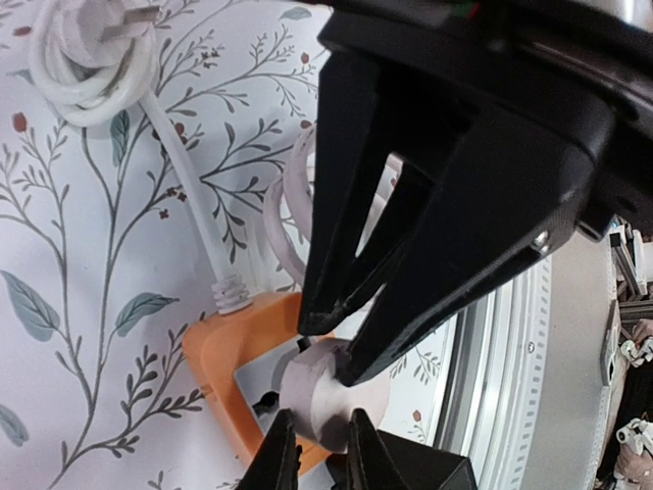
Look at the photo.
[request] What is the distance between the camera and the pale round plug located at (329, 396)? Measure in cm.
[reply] 9 centimeters or so.
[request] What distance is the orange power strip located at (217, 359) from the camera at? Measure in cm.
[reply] Close to 10 centimeters.
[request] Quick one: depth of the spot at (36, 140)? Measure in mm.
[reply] Roughly 100 millimeters.
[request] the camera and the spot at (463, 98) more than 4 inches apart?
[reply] No
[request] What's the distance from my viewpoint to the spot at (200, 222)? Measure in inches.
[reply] Maybe 5 inches.
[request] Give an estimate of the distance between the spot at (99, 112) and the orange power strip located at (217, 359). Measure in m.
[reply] Roughly 0.10 meters.
